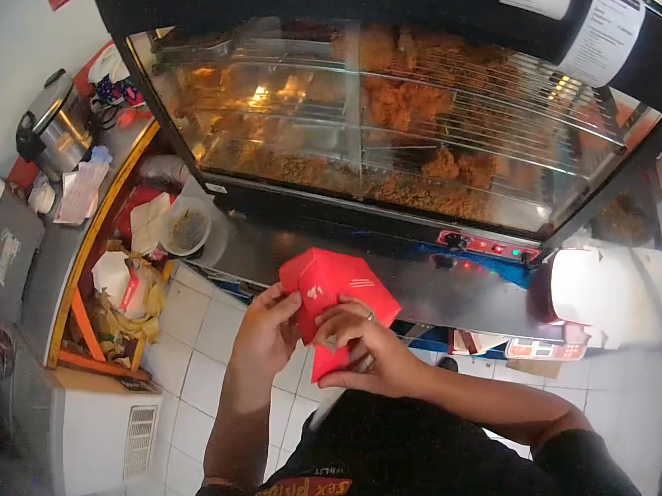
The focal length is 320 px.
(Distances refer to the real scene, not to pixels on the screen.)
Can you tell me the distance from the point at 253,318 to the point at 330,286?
0.105m

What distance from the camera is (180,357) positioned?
1571 mm

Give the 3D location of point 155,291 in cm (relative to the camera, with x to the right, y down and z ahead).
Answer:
(-86.7, 21.9, 137.5)

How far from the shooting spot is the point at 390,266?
0.815 metres

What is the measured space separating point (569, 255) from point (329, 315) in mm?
633

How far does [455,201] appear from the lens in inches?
24.42

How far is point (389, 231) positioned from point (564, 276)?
43.5cm

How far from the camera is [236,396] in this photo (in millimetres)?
378

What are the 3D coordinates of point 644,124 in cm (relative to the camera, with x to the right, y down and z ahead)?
(40.7, -16.4, 24.2)

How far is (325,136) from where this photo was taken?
0.646m

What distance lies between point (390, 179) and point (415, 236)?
13.8 centimetres

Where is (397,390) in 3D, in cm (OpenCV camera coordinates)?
(6.6, 15.9, 32.3)

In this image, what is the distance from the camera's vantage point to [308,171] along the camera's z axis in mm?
678

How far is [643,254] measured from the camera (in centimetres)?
60.4

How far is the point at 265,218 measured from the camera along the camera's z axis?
0.831m

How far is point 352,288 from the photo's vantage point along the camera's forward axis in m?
0.418
